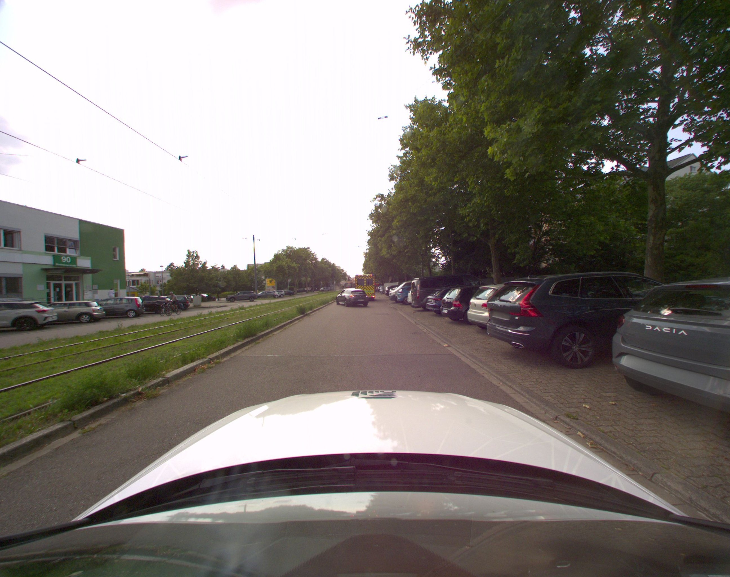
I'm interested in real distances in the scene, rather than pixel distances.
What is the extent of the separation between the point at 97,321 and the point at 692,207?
163 feet

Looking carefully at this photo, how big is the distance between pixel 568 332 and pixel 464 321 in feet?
18.0

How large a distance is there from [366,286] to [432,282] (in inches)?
561

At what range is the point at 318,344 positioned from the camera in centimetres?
739

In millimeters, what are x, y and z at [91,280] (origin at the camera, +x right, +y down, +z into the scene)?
(-29767, -701, 29212)

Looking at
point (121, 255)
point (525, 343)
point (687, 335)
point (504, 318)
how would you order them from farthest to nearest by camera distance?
point (121, 255)
point (504, 318)
point (525, 343)
point (687, 335)

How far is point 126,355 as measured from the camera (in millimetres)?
6675

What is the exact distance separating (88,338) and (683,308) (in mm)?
14379

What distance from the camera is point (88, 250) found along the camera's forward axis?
29.0 metres

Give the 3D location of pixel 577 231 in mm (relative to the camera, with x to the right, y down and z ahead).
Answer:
(15224, -4008, 20016)

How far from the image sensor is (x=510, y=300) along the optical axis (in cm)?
518

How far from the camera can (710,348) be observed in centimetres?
253

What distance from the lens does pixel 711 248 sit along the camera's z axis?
13.3 meters

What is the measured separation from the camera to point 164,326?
11.7 meters

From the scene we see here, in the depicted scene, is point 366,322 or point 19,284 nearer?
point 366,322

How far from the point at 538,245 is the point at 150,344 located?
2914 cm

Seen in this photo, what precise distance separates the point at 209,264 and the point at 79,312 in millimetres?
28197

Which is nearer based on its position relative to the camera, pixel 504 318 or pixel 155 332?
pixel 504 318

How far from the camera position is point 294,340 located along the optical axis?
315 inches

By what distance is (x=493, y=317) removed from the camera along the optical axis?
5.84 m

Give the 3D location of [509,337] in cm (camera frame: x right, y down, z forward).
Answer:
(266, 95, 522)

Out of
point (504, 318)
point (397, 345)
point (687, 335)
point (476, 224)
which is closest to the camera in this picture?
point (687, 335)

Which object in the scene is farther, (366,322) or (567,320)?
(366,322)
